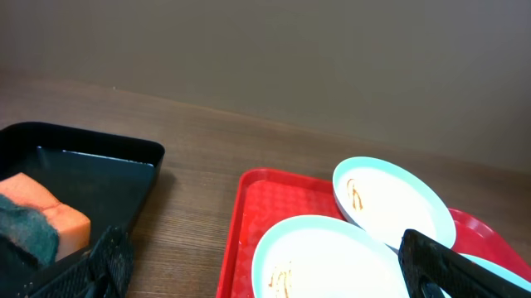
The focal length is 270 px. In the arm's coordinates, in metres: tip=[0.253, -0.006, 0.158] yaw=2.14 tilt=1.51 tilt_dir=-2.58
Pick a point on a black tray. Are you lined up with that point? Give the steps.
Black tray: at (96, 168)
Going straight down, the gripper lands: below the picture
Offset right in the picture ≈ -0.187 m
Offset up in the picture ≈ 0.220 m
Picture right, in the arm's axes = (cos(yaw), sin(yaw)) = (cos(2.14), sin(2.14)) = (-0.539, 0.842)
Picture up, in the arm's axes = (-sin(yaw), cos(yaw)) = (-0.842, -0.539)
Move = offset right · picture right + offset up · picture up = -0.187 · (-0.539, 0.842) + 0.220 · (-0.842, -0.539) = (-0.084, -0.276) m
Target = tip + move = (0.253, -0.006) + (-0.084, -0.276) = (0.169, -0.282) m
Length of the move = √((-0.084)² + (-0.276)²) = 0.288 m
Lined up (within 0.02 m)? 0.288 ≥ 0.02, so no
